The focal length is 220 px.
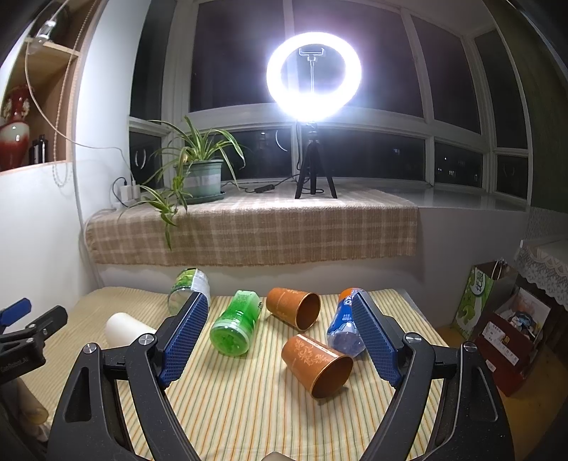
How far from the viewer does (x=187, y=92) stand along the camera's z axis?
1.01m

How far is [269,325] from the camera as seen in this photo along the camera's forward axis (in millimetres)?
388

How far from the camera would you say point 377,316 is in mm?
89

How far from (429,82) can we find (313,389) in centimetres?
175.8

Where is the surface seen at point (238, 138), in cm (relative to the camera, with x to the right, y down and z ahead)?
(-24.0, -56.2, 115.8)

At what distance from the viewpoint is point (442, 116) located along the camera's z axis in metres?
1.03

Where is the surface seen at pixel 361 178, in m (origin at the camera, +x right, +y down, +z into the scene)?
(0.493, -0.346, 1.218)

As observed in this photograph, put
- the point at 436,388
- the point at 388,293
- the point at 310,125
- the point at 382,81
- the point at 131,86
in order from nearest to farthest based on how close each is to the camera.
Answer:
the point at 436,388 → the point at 388,293 → the point at 310,125 → the point at 131,86 → the point at 382,81

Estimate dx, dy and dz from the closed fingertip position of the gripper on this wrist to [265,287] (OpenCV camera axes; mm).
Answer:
(-36, 90, 392)

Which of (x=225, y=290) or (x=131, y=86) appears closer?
(x=225, y=290)

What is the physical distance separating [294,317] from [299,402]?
0.480 ft

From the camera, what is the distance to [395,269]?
1.689 feet

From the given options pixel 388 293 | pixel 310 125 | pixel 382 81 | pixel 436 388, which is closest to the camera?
pixel 436 388

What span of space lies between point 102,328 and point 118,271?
9.26 inches

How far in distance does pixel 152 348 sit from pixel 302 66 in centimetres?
136.4

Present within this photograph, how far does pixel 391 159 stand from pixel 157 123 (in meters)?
1.42

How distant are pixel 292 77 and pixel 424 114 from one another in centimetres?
91.3

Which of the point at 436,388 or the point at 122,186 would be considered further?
the point at 122,186

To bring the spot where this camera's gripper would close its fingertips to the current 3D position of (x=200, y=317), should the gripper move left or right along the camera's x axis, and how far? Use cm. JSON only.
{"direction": "left", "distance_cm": 4.3}

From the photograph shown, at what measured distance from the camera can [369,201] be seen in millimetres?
488

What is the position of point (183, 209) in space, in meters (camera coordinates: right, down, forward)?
(-0.234, -0.063, 0.490)

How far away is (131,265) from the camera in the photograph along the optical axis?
0.51 m

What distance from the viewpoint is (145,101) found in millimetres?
839

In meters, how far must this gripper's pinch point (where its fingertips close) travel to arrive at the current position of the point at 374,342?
0.06

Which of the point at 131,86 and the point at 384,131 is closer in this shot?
the point at 131,86

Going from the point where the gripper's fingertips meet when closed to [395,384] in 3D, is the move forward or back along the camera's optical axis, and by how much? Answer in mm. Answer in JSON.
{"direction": "back", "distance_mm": 69}

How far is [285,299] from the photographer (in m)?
0.38
